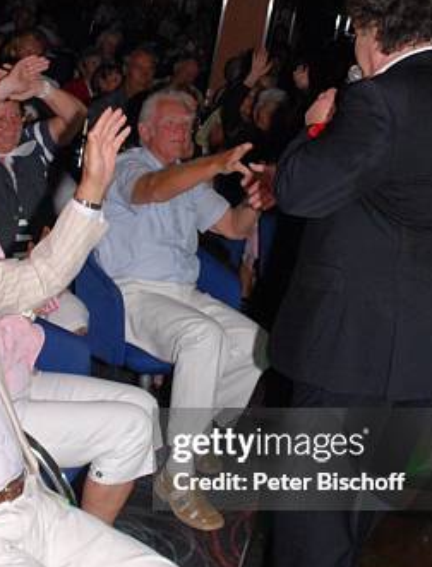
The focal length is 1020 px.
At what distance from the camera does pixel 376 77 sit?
2.41 m

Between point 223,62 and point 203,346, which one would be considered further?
point 223,62

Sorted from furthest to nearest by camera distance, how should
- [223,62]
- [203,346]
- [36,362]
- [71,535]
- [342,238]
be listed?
[223,62]
[203,346]
[36,362]
[342,238]
[71,535]

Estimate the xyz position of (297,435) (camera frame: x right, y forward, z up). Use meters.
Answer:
(0.26, 3.29, -0.49)

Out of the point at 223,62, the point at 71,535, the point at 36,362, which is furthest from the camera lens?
the point at 223,62

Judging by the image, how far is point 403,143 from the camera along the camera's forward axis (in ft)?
7.87

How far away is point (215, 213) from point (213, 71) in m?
5.93

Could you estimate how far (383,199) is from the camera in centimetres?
247

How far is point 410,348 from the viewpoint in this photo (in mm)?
2585

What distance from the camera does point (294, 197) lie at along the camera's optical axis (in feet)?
7.90

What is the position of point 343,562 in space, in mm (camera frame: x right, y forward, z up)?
(334, 2683, -732)

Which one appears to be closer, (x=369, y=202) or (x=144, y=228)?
(x=369, y=202)

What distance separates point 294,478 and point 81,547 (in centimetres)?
155

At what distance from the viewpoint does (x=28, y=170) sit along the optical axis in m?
3.84

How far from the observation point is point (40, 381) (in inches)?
110

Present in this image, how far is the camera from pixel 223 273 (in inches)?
173

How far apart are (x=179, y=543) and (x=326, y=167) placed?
5.08 ft

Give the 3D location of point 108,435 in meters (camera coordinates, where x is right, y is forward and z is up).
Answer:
(-0.28, 2.68, -0.40)

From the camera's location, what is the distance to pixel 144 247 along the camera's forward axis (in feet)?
12.6

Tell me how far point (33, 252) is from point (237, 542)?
1384 mm

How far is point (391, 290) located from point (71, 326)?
4.23 feet

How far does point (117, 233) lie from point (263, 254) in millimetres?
1430

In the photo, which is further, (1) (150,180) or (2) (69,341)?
(1) (150,180)
